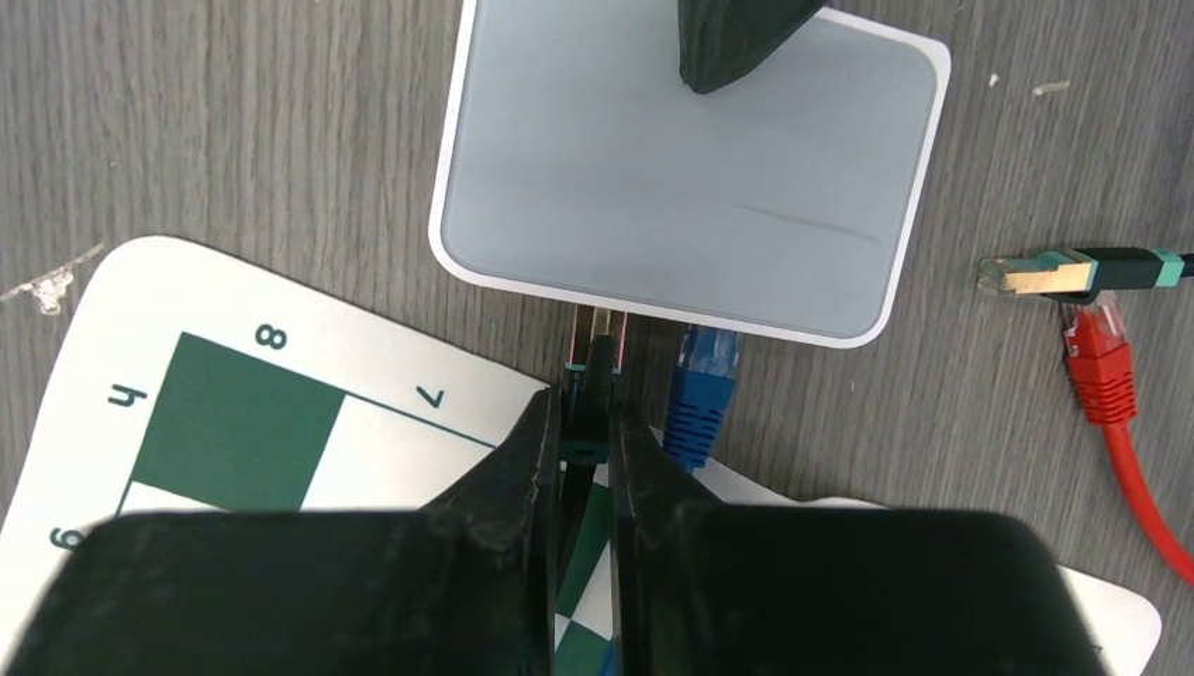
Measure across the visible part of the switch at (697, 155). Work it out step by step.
Real span ~ 9.9 cm
Edges: (446, 113), (920, 193)
Span in the image = sqrt((920 - 446)**2 + (193 - 113)**2) = 481 px
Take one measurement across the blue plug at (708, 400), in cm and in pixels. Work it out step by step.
Real span ~ 1.3 cm
Edges: (671, 395), (729, 404)
Span in the image = sqrt((729 - 671)**2 + (404 - 395)**2) = 59 px
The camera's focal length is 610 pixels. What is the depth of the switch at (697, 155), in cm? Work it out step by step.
Depth = focal length * real span / span in the image = 610 * 9.9 / 481 = 12.6 cm
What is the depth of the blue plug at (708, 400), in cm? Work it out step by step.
Depth = focal length * real span / span in the image = 610 * 1.3 / 59 = 13.4 cm
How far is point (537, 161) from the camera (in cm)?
11.8
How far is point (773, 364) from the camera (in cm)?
16.1
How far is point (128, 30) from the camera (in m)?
0.123
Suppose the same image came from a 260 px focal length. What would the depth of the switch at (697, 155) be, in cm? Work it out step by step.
Depth = focal length * real span / span in the image = 260 * 9.9 / 481 = 5.4 cm
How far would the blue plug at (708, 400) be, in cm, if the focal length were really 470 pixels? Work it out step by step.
Depth = focal length * real span / span in the image = 470 * 1.3 / 59 = 10.4 cm
